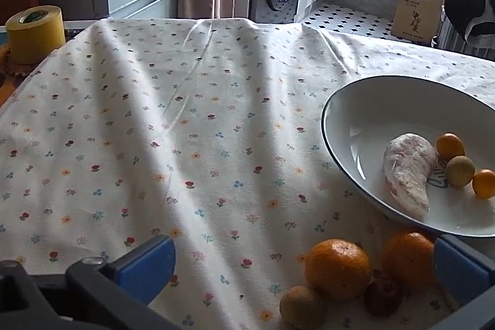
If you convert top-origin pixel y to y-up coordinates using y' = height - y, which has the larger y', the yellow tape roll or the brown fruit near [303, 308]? the yellow tape roll
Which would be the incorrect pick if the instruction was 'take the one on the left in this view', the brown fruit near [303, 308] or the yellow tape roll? the brown fruit
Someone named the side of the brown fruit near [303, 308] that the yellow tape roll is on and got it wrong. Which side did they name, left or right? right
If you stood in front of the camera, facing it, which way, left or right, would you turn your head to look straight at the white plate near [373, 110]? left
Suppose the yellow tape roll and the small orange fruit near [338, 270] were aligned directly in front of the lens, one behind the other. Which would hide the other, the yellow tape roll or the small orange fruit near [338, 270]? the small orange fruit
